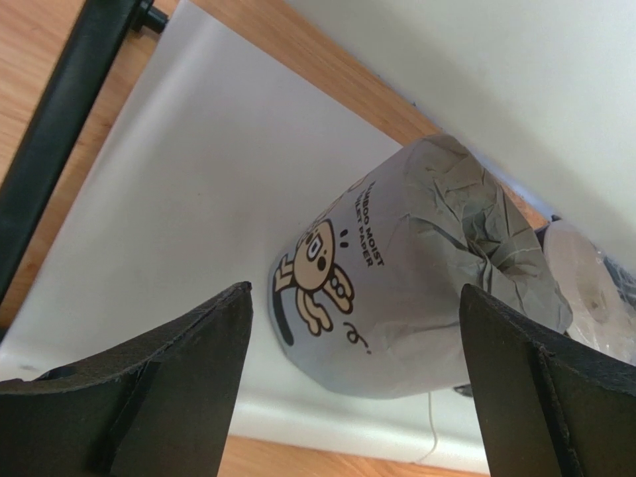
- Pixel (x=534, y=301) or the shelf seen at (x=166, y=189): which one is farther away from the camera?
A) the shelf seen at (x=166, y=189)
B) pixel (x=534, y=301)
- A
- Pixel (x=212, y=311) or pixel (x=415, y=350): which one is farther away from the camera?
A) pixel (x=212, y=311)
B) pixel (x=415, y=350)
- B
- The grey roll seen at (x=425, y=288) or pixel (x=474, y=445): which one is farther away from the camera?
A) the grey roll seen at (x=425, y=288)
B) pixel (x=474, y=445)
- B
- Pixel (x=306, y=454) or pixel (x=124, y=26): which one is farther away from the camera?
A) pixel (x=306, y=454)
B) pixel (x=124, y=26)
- A
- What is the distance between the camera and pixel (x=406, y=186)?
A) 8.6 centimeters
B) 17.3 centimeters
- B
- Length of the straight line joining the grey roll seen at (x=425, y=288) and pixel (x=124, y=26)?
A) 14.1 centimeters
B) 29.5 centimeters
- A
